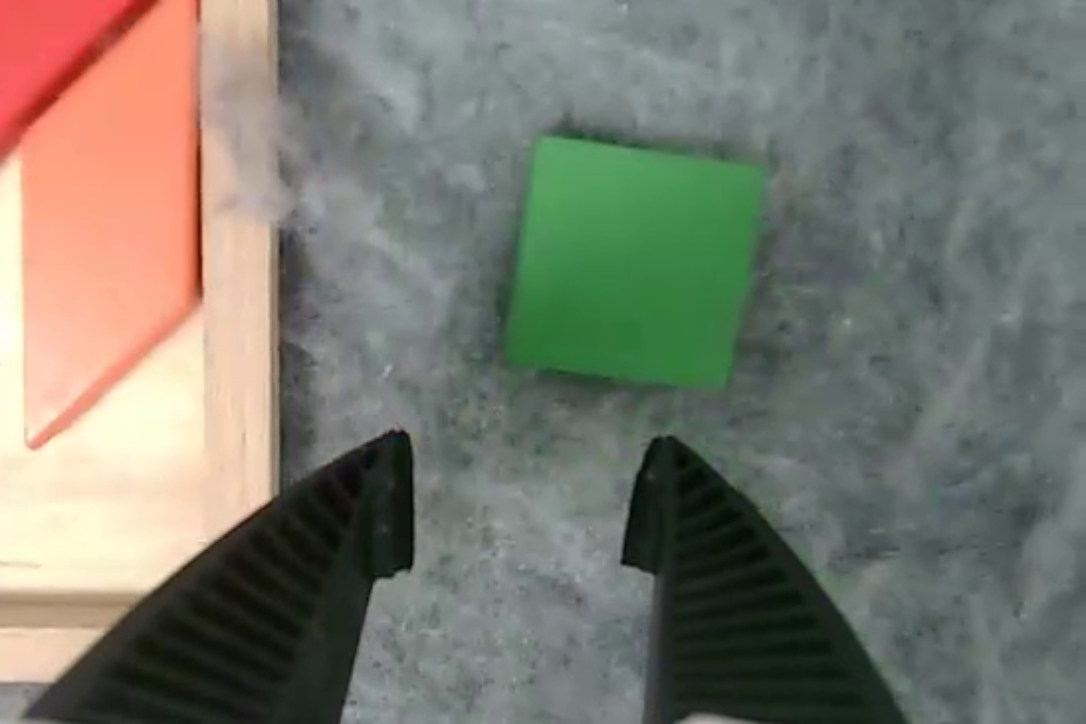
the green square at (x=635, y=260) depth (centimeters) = 14.5
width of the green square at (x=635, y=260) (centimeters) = 3.9
